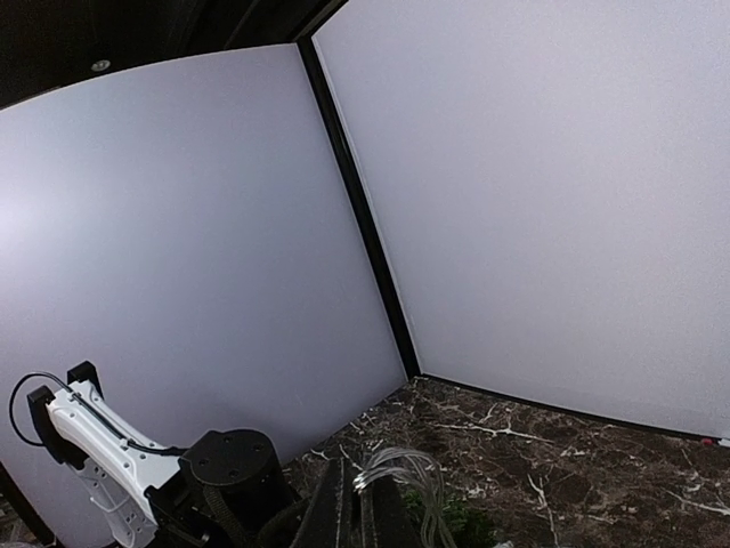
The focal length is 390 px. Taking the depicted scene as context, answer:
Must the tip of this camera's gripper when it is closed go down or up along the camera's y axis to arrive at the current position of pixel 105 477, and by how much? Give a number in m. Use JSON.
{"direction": "down", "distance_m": 0.215}

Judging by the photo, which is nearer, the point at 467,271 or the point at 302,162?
the point at 467,271

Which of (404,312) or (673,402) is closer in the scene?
(673,402)

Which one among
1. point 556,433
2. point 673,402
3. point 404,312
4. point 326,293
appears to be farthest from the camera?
point 404,312

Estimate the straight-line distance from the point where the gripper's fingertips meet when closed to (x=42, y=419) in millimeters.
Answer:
428

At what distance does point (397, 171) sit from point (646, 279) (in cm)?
55.4

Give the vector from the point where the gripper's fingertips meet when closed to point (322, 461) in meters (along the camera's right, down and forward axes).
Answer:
(-0.070, 0.353, 0.687)

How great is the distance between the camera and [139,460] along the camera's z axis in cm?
28.8

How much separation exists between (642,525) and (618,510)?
0.048 m

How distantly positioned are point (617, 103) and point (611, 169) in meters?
0.099

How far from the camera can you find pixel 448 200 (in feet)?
2.486

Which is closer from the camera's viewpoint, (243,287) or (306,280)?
(243,287)

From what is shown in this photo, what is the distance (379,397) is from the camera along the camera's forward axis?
1.019 metres

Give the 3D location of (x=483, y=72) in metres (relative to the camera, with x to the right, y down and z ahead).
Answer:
(0.218, -0.342, 0.578)

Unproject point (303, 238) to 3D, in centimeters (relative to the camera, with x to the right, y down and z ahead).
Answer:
(-11.7, -8.5, 89.9)

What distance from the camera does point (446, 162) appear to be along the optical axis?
723 millimetres

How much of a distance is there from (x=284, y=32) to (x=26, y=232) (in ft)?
11.016

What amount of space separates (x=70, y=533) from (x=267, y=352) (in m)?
0.638

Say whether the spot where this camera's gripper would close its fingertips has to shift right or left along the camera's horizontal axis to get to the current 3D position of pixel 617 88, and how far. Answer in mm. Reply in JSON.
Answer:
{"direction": "right", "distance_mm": 366}

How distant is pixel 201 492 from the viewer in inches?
8.94

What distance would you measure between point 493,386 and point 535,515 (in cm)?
39.7

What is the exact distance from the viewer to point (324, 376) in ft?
3.034

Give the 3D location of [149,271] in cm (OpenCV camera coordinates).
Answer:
(-40.5, -0.7, 70.4)

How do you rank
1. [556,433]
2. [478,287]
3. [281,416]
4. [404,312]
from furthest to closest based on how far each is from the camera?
[404,312] > [281,416] > [478,287] > [556,433]

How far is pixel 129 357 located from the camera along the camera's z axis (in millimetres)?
676

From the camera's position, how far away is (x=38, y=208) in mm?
570

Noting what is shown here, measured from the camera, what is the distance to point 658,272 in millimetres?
463
